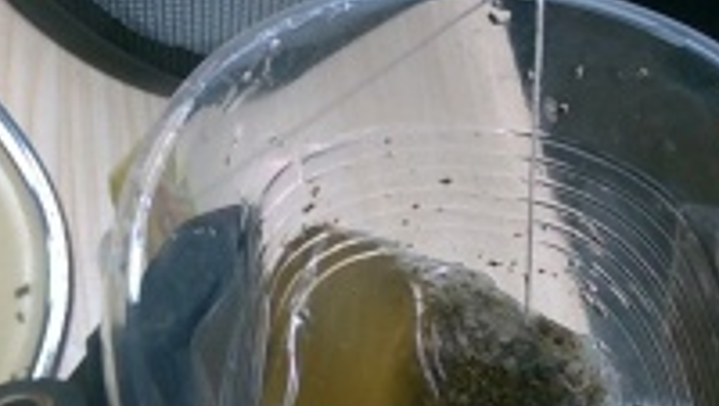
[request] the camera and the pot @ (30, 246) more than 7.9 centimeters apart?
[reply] Yes
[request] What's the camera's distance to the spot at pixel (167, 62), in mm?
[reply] 316 millimeters
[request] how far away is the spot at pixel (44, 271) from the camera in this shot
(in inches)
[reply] 5 inches
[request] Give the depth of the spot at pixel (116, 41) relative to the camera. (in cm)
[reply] 30 centimeters
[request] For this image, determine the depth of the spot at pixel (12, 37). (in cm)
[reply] 29 centimeters
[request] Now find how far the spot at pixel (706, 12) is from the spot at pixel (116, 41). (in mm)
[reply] 1555 millimeters
